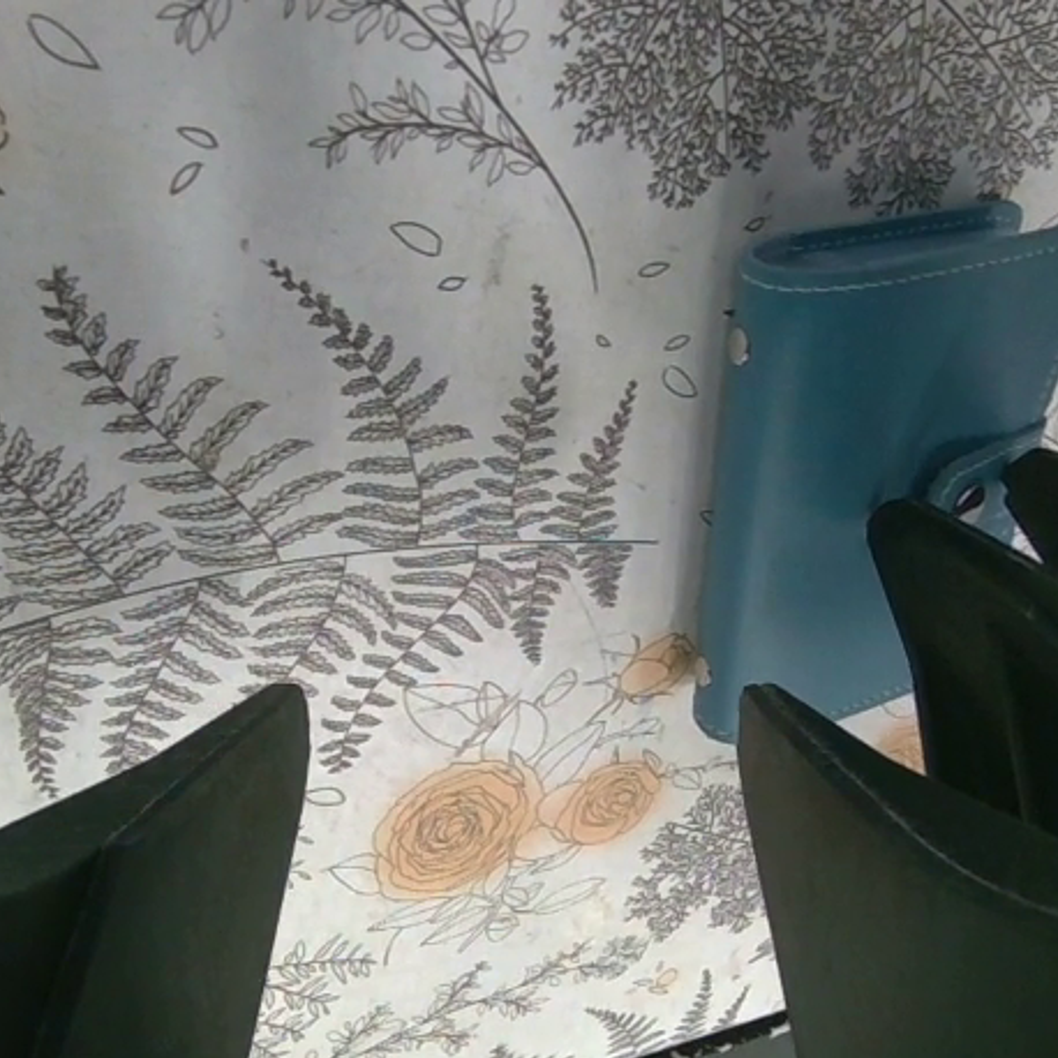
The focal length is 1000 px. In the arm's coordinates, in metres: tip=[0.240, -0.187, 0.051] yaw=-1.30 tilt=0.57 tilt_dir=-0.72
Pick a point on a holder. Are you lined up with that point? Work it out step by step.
Holder: pixel (851, 440)
Spot straight below the gripper: (422, 561)
Gap right in the picture ~ 0.076 m
Gap up in the picture ~ 0.017 m
Picture right, in the arm's axes = (cos(yaw), sin(yaw)) = (cos(-1.30), sin(-1.30)) = (0.267, -0.964)
Picture up, in the arm's axes = (-sin(yaw), cos(yaw)) = (0.964, 0.267)
Move = gap right * picture right + gap up * picture up = 0.076 * (0.267, -0.964) + 0.017 * (0.964, 0.267) = (0.037, -0.069) m
Goal = tip + move = (0.240, -0.187) + (0.037, -0.069) = (0.277, -0.256) m
Length of the move = sqrt(0.037**2 + (-0.069)**2) = 0.078 m
Lined up (within 0.02 m)? 0.078 >= 0.02, so no
